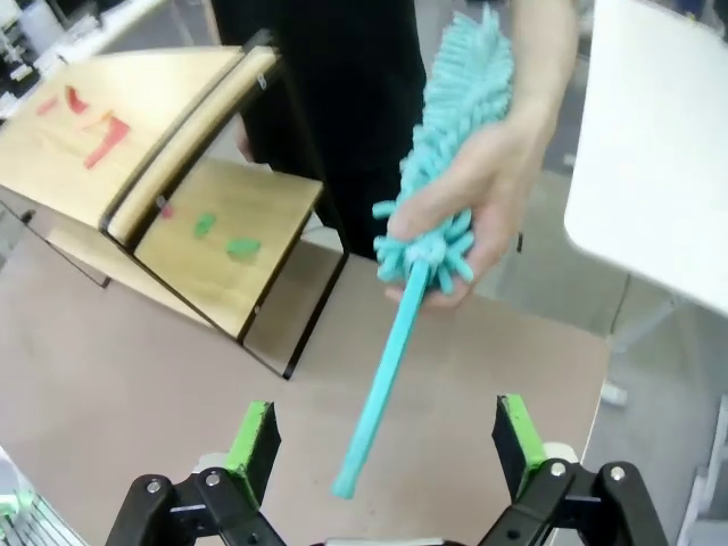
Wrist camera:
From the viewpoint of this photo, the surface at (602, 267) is 56 inches away.
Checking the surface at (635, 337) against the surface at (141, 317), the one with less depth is the surface at (141, 317).
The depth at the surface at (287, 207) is 18 inches.
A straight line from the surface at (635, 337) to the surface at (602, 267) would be 30 inches long.
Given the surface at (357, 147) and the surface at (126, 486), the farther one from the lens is the surface at (357, 147).
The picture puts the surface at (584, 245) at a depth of 22 inches.
